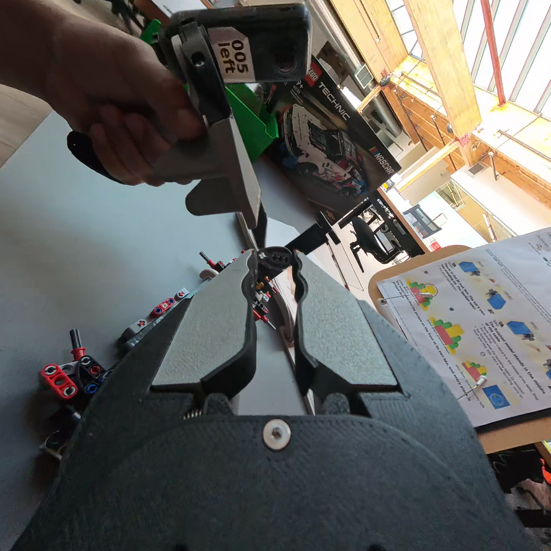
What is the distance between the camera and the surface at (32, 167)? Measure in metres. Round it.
0.22
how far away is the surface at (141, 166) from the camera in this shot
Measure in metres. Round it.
0.17
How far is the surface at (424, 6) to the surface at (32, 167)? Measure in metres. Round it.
6.87
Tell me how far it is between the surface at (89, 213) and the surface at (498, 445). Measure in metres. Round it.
0.63
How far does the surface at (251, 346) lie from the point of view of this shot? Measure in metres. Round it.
0.08
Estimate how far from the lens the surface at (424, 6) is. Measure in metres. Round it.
4.19
